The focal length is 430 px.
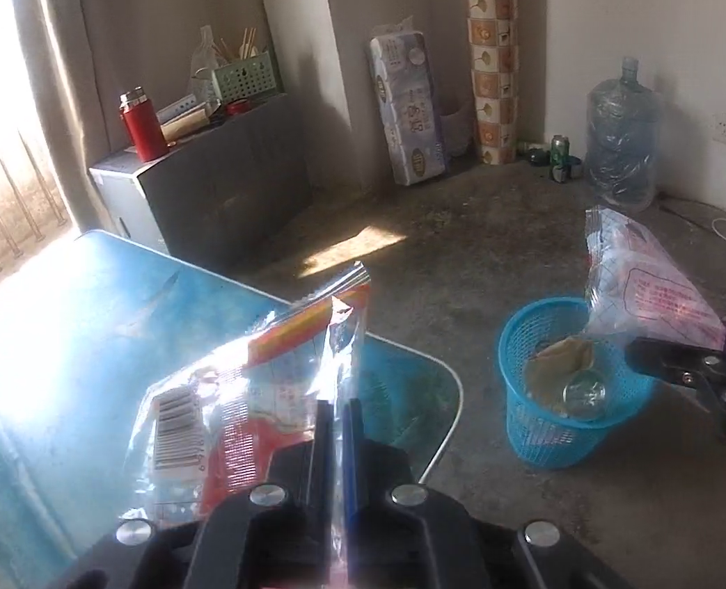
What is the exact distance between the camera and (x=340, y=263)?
1150mm

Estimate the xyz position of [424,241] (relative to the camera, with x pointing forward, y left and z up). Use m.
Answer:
(1.178, -0.170, 0.147)

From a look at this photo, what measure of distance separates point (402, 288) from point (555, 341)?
17.26 inches

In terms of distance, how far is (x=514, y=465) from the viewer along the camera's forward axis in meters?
0.660

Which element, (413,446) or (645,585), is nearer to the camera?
(413,446)

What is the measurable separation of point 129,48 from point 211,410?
1261 mm

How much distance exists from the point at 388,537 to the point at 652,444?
2.636 ft

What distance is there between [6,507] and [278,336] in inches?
11.27

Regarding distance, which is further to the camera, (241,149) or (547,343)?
(241,149)

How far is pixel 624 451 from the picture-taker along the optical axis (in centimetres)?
63.1

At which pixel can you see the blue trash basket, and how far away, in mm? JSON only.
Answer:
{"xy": [566, 430], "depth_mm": 514}

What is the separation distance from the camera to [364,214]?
1327 millimetres

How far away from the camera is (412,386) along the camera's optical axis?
0.271 meters

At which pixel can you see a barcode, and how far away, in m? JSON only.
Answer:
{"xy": [179, 430], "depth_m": 0.150}

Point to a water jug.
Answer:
(619, 143)

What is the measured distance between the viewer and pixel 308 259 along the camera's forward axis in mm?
1183

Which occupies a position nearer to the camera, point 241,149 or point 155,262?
point 155,262

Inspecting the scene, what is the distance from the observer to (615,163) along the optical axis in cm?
114.9

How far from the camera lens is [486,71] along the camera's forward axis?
50.14 inches

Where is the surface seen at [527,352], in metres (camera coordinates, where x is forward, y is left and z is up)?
(0.679, -0.277, -0.096)
